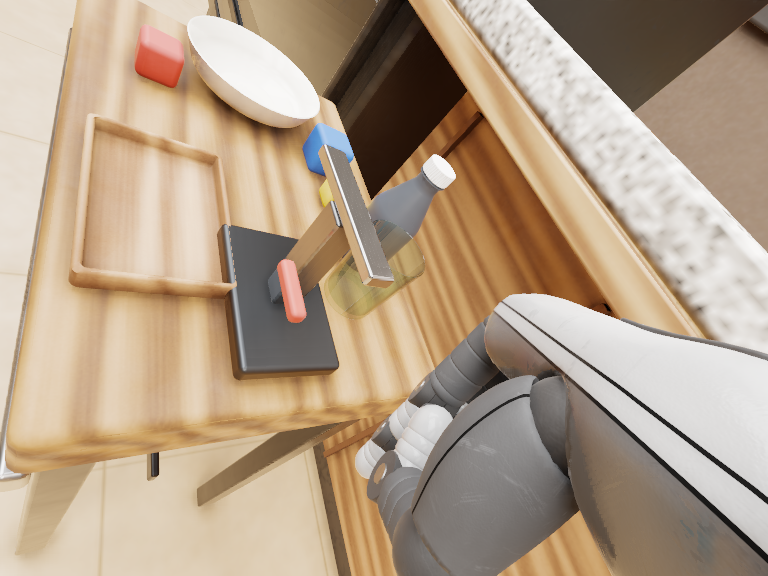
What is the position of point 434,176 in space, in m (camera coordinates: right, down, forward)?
(0.055, -0.121, 0.406)

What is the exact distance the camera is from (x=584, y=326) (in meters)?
0.087

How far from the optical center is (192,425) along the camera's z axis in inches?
11.09

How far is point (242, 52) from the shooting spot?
1.892 feet

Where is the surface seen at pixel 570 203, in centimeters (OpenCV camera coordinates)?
(22.3, -10.1, 44.7)

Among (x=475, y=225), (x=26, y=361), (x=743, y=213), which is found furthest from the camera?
(x=743, y=213)

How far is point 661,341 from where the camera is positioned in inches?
2.74

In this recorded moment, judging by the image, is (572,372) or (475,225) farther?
(475,225)

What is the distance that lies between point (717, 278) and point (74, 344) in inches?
21.34

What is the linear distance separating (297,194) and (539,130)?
1.079 feet

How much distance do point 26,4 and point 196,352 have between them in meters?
2.014

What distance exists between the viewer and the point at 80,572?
29.20 inches

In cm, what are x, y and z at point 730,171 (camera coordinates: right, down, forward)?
(321.7, -108.2, 348.0)

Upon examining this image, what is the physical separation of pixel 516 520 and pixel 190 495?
1.086 meters

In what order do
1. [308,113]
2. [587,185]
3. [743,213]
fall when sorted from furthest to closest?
[743,213], [308,113], [587,185]

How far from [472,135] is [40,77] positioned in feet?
4.967

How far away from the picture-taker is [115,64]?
0.427 metres

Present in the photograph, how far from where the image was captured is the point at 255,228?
0.423 metres

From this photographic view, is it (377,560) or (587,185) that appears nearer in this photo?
(587,185)

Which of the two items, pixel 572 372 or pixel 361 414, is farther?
pixel 361 414

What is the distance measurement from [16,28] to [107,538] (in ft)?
5.677

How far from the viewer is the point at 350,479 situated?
3.367ft

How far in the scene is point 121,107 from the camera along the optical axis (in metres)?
0.398
